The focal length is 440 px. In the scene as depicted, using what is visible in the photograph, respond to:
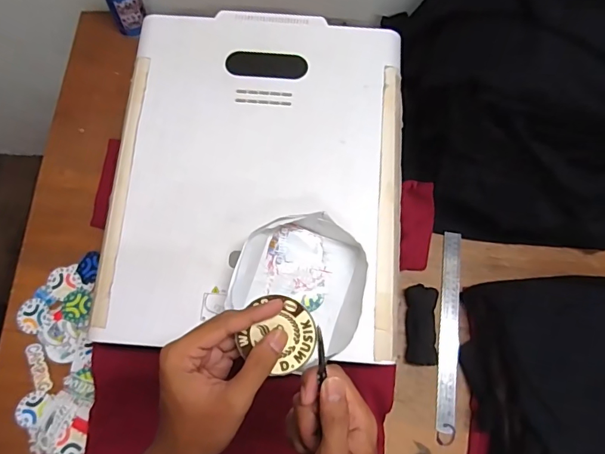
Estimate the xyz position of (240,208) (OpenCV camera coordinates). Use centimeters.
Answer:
(-8.6, -2.5, 59.8)

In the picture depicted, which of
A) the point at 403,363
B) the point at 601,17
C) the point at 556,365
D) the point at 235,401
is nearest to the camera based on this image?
the point at 235,401

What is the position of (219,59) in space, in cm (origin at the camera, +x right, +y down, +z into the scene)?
(-12.8, -25.4, 67.3)

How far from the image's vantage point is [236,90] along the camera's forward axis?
2.165 ft

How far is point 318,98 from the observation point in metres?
0.661

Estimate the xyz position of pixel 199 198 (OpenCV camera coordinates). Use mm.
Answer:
(-144, -38, 604)

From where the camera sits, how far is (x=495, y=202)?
71.4 cm

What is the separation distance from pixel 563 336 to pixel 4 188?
1918 millimetres

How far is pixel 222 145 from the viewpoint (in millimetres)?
630

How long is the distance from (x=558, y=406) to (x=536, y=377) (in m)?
0.046

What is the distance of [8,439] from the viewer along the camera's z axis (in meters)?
0.644

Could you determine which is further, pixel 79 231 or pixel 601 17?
pixel 79 231

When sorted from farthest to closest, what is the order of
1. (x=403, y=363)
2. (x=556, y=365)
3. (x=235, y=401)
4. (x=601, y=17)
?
(x=403, y=363)
(x=556, y=365)
(x=601, y=17)
(x=235, y=401)

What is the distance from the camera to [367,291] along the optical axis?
580mm

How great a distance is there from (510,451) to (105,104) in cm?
90.8

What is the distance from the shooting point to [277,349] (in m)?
0.337

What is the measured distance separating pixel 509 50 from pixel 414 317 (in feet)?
1.336

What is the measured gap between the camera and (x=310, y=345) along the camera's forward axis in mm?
349

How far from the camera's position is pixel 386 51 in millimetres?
689

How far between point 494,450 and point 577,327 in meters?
0.218

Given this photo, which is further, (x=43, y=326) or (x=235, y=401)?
(x=43, y=326)

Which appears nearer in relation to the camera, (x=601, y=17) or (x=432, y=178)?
(x=601, y=17)

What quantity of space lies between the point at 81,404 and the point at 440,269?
628 mm
